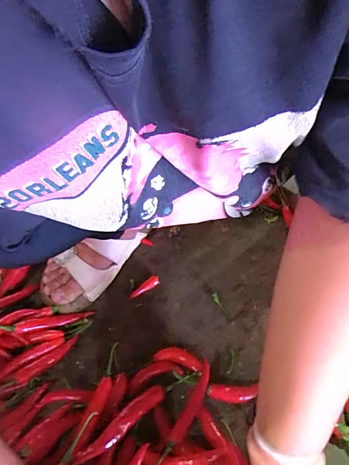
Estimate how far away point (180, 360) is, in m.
0.494
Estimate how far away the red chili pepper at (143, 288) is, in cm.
58.3
